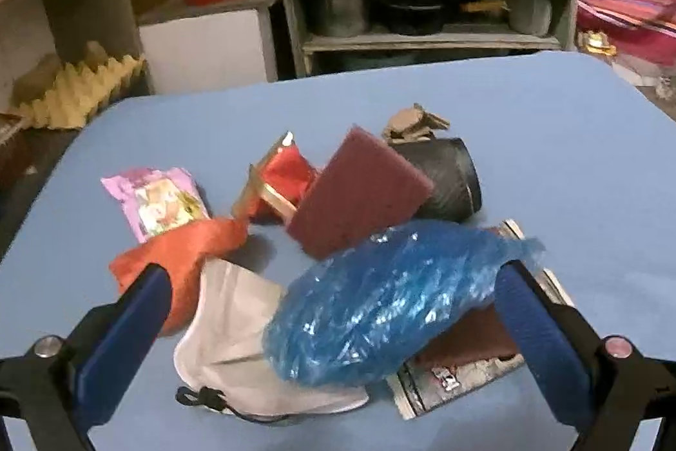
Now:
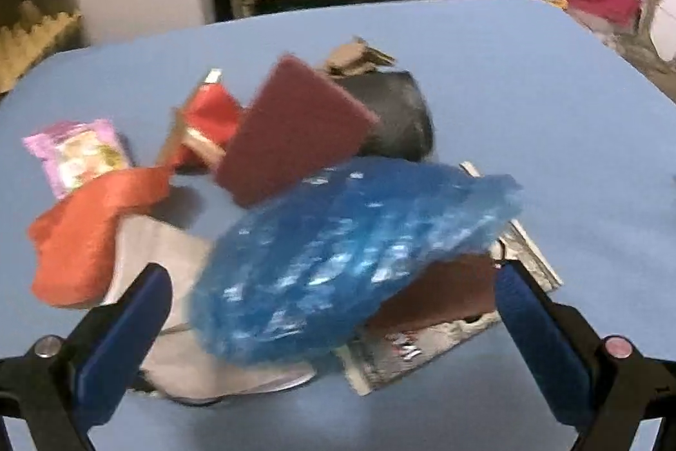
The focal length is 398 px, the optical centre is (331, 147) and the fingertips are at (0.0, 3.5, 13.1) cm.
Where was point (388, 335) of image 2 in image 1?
[434, 368]
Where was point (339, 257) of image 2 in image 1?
[398, 302]
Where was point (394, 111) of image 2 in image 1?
[447, 176]
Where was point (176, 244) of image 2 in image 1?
[252, 286]
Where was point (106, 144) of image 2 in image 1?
[185, 193]
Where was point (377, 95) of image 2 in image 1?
[433, 162]
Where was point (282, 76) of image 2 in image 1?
[350, 147]
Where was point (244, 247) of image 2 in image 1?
[316, 291]
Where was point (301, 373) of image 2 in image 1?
[357, 397]
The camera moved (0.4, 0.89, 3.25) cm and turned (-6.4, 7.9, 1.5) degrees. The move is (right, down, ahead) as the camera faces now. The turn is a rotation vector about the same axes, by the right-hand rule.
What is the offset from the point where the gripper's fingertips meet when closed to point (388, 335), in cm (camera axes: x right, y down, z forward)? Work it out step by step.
In image 1: (434, 368)
Lens distortion: too large to triangulate
Depth by eye ≈ 15.9 cm
Right of the camera ≈ 2.5 cm
Down from the camera ≈ 8.2 cm
From the fingertips = (right, down, depth) − fingertips = (2.5, 8.2, 15.9) − (0.0, 3.5, 13.1) = (2.5, 4.7, 2.8) cm
If I closed now, would that point be between the fingertips? no
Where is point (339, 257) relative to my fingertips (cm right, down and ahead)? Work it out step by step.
In image 1: (398, 302)
Lens distortion: small
Corrected for the turn = (398, 302) rotated by (6.4, -7.9, -1.5) degrees = (344, 250)
Shift in y = 250 − 257 = -7 px, too small to triangulate
Depth by eye ≈ 11.8 cm
Right of the camera = (x − centre x) × depth / focal length = (339 − 331) × 11.8 / 398 = 0.2 cm
Down from the camera = (y − centre y) × depth / focal length = (257 − 147) × 11.8 / 398 = 3.3 cm
From the fingertips = (right, down, depth) − fingertips = (0.2, 3.3, 11.8) − (0.0, 3.5, 13.1) = (0.2, -0.2, -1.3) cm
If I closed now, would that point be between the fingertips? yes
